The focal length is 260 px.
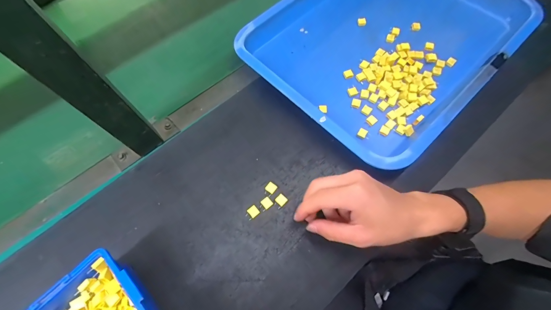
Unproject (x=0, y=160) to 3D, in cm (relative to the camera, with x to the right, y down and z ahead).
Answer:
(-49.4, 1.0, 46.0)

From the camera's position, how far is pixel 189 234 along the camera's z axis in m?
0.342

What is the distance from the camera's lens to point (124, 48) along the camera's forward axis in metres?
0.476

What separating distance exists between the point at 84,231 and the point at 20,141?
28.6 centimetres

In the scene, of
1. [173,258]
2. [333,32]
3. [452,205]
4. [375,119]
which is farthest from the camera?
[333,32]

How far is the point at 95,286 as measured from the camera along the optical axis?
0.278 meters

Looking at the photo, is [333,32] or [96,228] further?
[333,32]

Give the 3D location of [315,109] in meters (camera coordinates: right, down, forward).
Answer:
(0.057, -0.065, 0.367)

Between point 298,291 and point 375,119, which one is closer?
point 298,291

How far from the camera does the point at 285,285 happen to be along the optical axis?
0.311 metres

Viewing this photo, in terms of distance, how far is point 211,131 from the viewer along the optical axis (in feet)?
1.308

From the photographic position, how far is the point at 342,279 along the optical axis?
0.313m

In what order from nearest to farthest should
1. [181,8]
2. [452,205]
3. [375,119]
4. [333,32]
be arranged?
[452,205], [375,119], [333,32], [181,8]

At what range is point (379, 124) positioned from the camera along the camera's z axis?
0.389 meters

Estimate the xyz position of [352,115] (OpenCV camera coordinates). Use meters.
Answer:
(0.118, -0.061, 0.395)

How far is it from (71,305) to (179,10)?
520 mm

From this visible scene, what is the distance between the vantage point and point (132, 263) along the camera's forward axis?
0.322m

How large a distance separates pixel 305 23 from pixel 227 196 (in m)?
0.338

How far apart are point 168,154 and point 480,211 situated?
1.352 ft

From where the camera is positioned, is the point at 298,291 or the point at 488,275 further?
the point at 488,275

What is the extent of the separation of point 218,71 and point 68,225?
324 millimetres

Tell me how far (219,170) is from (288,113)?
137 millimetres

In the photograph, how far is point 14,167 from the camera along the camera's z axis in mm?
467
